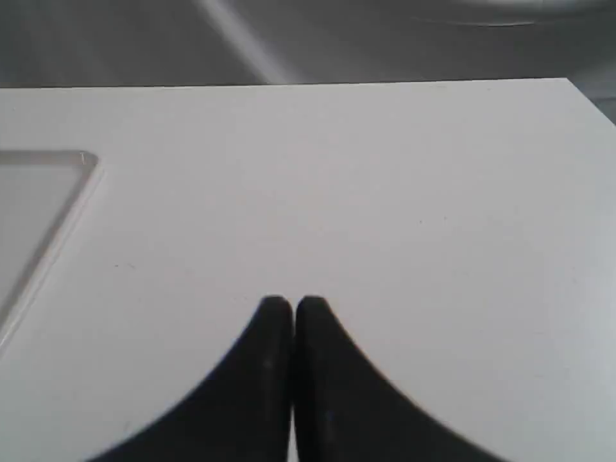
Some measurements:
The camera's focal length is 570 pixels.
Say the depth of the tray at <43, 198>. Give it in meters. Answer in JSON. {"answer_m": 0.468}
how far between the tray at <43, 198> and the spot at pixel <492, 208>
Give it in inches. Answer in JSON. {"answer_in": 14.6}
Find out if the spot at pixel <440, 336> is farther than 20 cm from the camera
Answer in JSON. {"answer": true}
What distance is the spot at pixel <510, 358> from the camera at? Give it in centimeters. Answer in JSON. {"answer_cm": 35.3}
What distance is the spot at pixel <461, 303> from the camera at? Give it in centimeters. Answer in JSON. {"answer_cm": 39.1}
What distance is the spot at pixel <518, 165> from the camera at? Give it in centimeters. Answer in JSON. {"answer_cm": 54.7}
